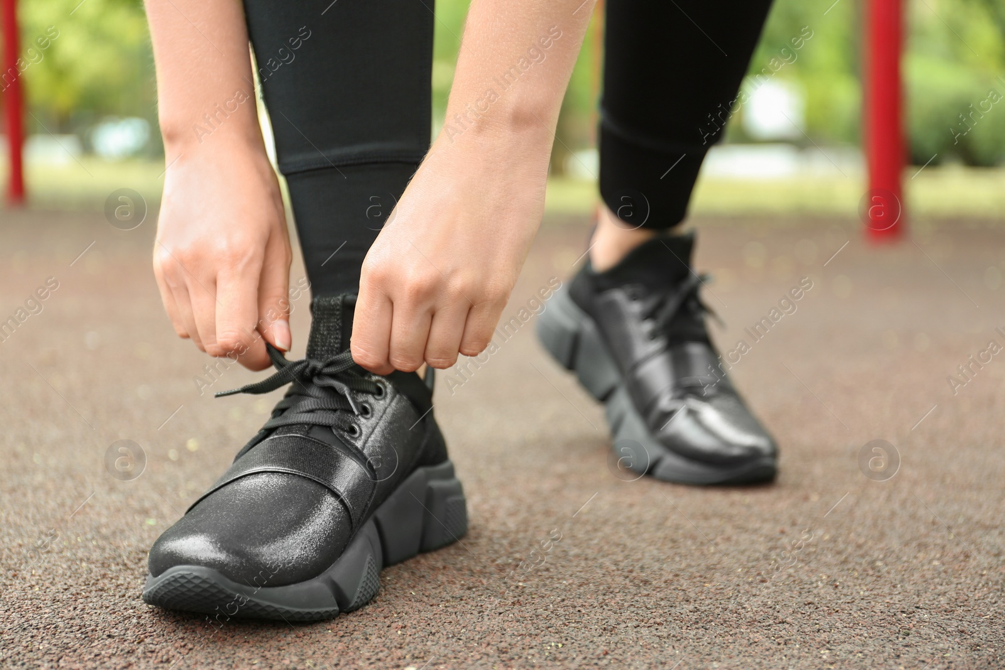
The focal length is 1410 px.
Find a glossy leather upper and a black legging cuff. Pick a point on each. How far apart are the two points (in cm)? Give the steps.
Glossy leather upper: pixel (306, 502), depth ~ 78.9 cm
Black legging cuff: pixel (343, 218), depth ~ 85.1 cm
Difference in the image plane ~ 16.4 cm
Depth difference = 85.1 - 78.9 = 6.2 cm
Total distance = sqrt(difference in the image plane**2 + depth difference**2) = sqrt(16.4**2 + 6.2**2) = 17.5 cm
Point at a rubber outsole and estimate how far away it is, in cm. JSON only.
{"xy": [348, 576], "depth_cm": 78.7}
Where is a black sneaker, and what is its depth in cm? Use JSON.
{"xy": [315, 492], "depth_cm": 79.5}
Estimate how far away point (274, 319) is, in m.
0.825
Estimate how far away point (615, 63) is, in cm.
105.4
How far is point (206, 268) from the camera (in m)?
0.782
